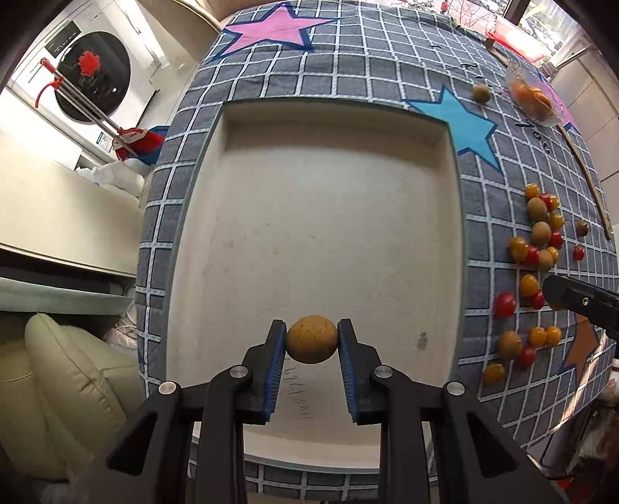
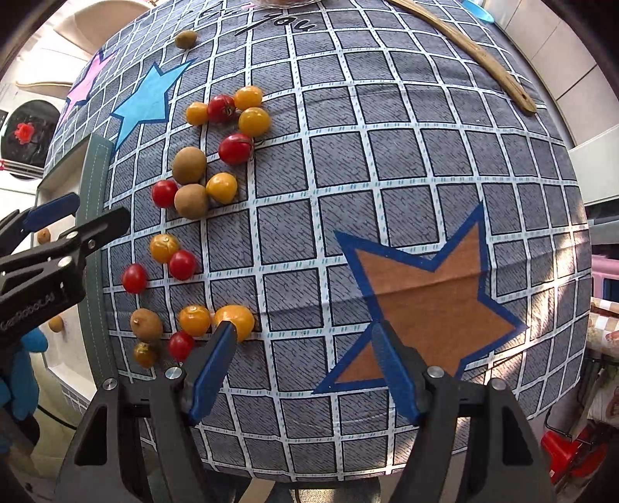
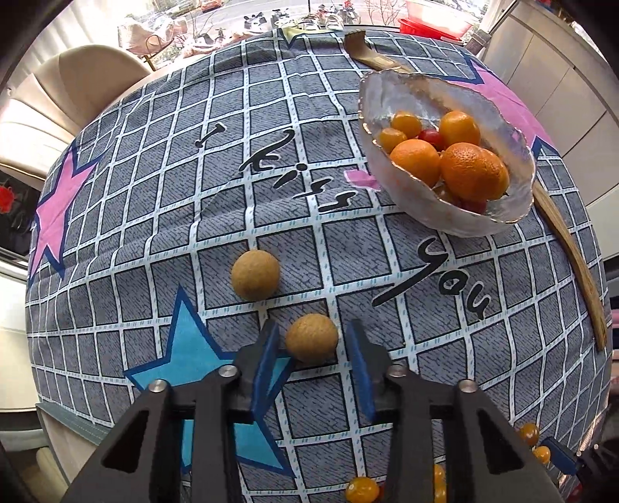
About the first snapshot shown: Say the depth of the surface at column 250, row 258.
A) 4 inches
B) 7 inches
B
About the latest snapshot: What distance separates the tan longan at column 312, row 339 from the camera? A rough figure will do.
4 inches
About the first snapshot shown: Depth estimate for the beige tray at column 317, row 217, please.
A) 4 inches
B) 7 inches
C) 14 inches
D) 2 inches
B
